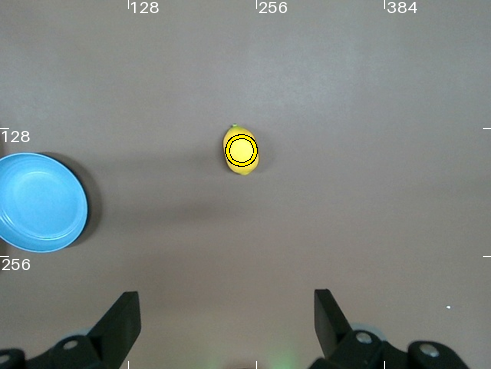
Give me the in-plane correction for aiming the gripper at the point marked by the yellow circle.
0.004 metres to the right and 0.080 metres up
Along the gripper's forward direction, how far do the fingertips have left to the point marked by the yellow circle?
about 0.365 metres
